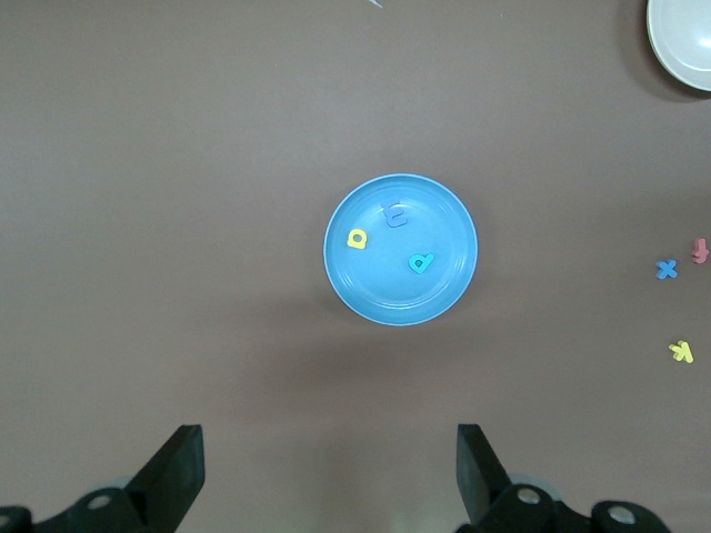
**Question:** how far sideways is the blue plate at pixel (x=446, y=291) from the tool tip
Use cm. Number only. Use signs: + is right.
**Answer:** 12.5

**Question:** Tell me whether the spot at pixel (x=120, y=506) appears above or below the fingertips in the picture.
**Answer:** below

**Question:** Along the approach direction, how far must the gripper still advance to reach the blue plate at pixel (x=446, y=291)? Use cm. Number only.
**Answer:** 41.0

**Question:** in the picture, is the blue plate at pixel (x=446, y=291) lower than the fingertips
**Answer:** no

